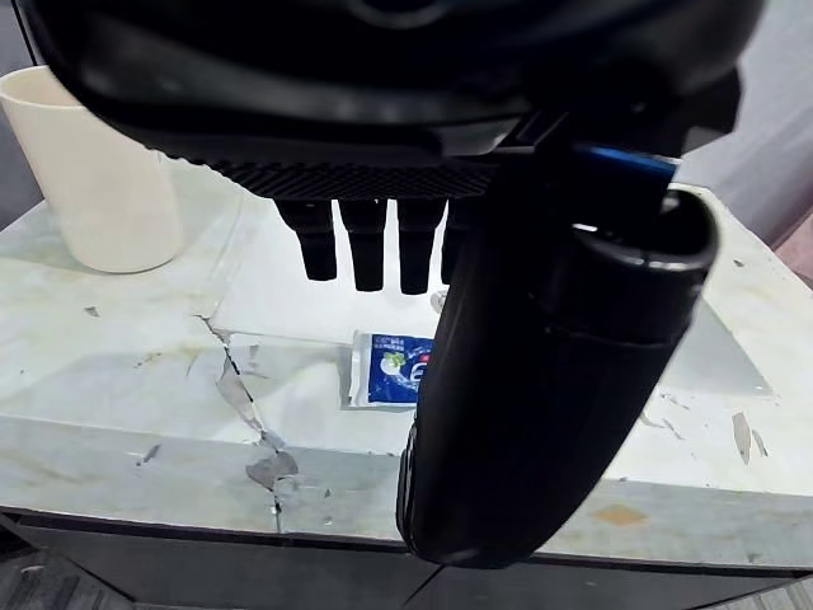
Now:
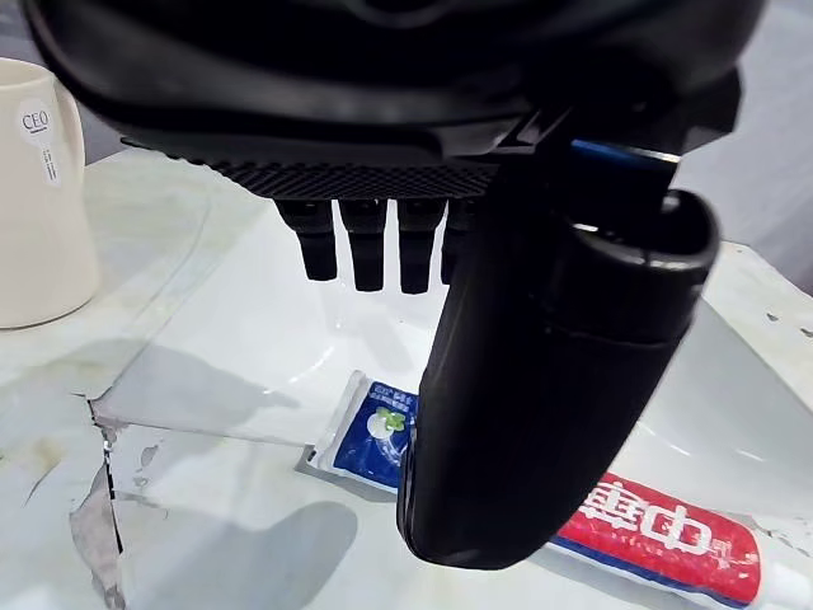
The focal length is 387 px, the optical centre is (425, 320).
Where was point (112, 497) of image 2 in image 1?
[238, 373]
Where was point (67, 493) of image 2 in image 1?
[210, 372]
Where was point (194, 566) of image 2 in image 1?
[298, 407]
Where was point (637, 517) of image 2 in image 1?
hidden
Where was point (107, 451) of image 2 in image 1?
[226, 348]
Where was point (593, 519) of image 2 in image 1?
hidden
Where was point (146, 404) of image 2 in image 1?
[242, 321]
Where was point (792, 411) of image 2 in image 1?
[712, 323]
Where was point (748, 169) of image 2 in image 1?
hidden
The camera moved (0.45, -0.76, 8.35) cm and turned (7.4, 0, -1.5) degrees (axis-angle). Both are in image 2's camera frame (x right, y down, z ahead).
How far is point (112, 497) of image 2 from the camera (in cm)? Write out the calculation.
Match in image 1: (238, 373)
Lens distortion: small
Without the rotation = (238, 373) rotated by (-7.4, 0, 1.5) degrees = (231, 420)
Parallax in x = 231 - 112 = 119 px
Pixels from centre = 231 - 425 = -194 px
Depth = (focal length * move right - pixels from centre * move ahead) / parallax = (387 * 0.45 - (-194) * 8.35) / 119 = (174.15 - (-1619.9)) / 119 = 1794.05 / 119 = 15.1 cm
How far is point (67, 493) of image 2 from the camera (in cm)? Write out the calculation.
Match in image 1: (210, 372)
Lens distortion: small
Without the rotation = (210, 372) rotated by (-7.4, 0, 1.5) degrees = (203, 418)
Parallax in x = 203 - 67 = 136 px
Pixels from centre = 203 - 425 = -222 px
Depth = (focal length * move right - pixels from centre * move ahead) / parallax = (387 * 0.45 - (-222) * 8.35) / 136 = (174.15 - (-1853.7)) / 136 = 2027.85 / 136 = 14.9 cm
